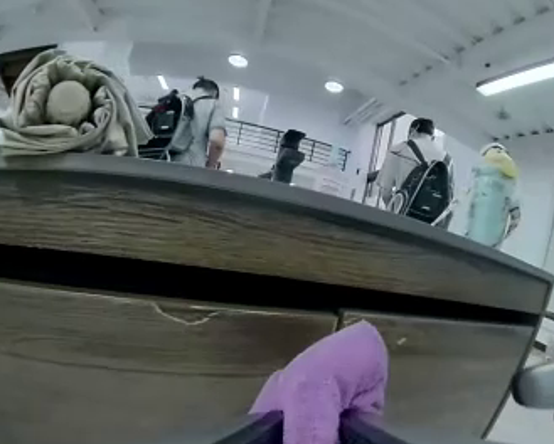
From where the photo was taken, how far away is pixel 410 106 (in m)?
3.17

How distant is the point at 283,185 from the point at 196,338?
13.1cm

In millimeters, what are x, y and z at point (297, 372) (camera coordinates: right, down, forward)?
(7, 57, 85)

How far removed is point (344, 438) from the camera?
0.223 ft

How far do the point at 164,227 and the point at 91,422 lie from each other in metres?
0.19

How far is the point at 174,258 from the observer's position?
170mm

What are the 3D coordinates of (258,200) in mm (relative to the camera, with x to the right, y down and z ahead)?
(-13, -15, 181)

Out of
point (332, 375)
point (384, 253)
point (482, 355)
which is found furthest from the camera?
point (482, 355)

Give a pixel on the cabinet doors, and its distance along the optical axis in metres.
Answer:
(147, 348), 0.169 metres

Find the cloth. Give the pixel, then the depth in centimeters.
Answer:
(340, 379), 8.2 centimeters

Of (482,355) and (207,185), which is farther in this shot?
(482,355)

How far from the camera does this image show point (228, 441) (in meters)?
0.06

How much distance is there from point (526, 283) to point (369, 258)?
269 mm

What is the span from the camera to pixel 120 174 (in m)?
0.16

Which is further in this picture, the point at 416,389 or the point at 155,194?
the point at 416,389

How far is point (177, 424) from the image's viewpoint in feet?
0.56

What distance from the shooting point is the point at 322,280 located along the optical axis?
19.1 centimetres

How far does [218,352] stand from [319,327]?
0.282 feet

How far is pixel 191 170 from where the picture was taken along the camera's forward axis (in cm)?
16.9
